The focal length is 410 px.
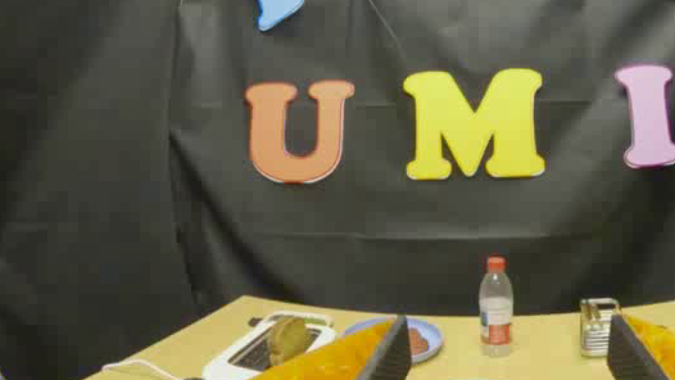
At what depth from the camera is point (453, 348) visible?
0.773 m

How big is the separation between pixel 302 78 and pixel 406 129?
349 mm

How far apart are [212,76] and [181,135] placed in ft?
0.727

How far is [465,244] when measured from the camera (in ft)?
3.385

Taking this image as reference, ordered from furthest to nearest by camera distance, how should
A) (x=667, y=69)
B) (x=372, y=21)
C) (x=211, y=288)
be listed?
(x=211, y=288) → (x=372, y=21) → (x=667, y=69)

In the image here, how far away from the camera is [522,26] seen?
3.040 ft

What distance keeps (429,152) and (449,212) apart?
0.614 ft

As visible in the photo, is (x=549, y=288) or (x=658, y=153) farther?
(x=549, y=288)

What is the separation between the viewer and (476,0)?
3.166 feet

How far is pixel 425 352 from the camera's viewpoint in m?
0.733

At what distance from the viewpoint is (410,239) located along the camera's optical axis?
107.9cm

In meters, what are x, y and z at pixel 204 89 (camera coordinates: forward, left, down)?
(1.216, 0.442, -0.323)

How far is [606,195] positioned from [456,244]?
0.420 m

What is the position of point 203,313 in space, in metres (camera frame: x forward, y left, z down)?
(1.265, 0.491, 0.460)

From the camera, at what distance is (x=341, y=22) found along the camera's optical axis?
1.105 metres

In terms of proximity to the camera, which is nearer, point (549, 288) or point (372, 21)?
point (549, 288)

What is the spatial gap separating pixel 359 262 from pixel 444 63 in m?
0.650

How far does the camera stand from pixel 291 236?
1.173m

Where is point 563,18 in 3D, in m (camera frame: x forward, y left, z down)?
(0.885, -0.569, -0.528)

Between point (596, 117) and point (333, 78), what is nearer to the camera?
point (596, 117)

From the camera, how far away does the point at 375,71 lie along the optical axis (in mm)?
1082

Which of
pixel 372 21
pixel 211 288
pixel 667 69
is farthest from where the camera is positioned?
pixel 211 288

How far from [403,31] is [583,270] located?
88.9 centimetres
